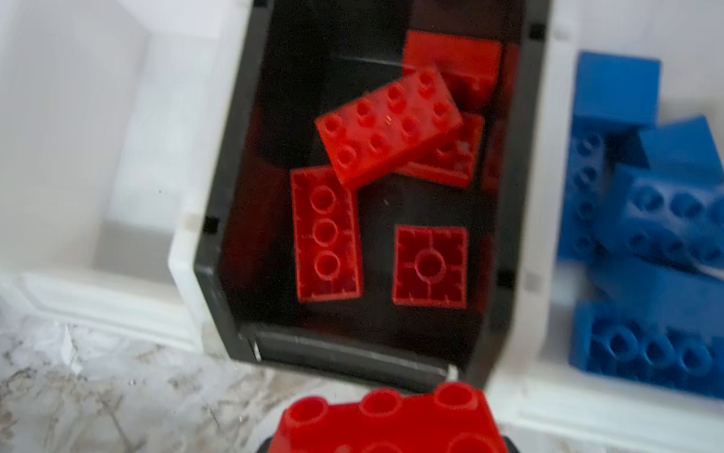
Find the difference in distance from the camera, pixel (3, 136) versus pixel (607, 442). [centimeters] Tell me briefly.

Looks like 3.0 cm.

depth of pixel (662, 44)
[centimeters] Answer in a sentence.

It's about 17.2 cm away.

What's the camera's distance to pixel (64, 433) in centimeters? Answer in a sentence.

The depth is 23.8 cm.

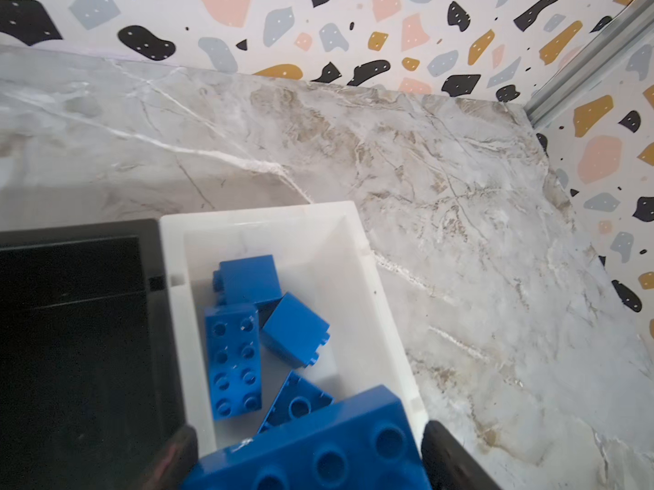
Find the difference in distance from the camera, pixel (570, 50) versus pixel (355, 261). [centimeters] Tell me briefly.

Looks like 27.2 cm.

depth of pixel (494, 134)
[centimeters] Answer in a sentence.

It's about 45.4 cm away.

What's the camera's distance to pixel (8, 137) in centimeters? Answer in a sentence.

The depth is 22.2 cm.

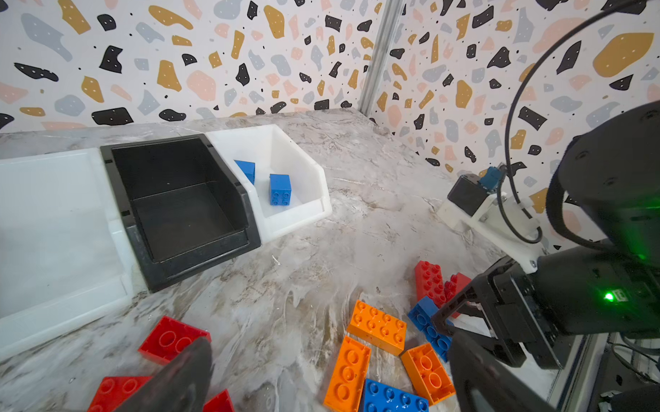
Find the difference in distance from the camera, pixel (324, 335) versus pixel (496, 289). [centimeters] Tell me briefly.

Looks like 7.7 cm.

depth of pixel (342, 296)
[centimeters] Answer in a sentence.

It's about 31.0 cm away.

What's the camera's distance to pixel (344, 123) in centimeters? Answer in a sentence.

The depth is 70.1 cm.

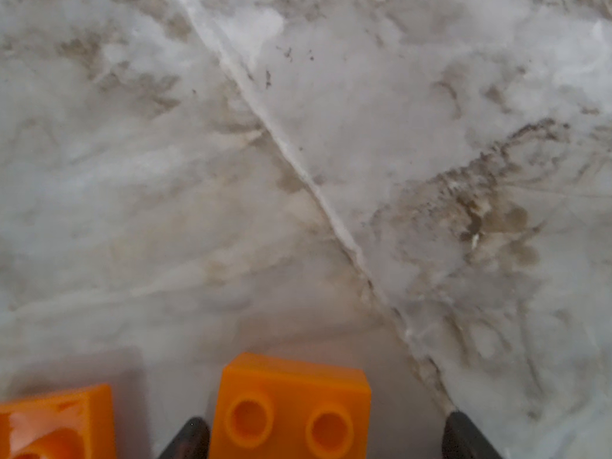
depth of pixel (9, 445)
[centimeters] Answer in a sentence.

It's about 9.8 cm away.

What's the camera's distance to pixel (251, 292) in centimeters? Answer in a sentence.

The depth is 10.5 cm.

